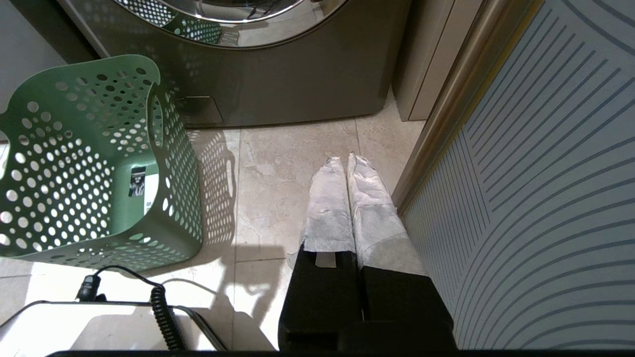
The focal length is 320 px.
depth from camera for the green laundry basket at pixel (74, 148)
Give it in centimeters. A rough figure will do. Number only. 71
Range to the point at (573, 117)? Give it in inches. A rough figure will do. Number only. 9
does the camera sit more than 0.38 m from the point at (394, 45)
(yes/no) Yes.
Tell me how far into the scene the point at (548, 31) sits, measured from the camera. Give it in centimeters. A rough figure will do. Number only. 24
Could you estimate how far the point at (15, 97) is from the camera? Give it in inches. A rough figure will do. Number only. 23
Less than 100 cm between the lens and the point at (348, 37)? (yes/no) Yes.
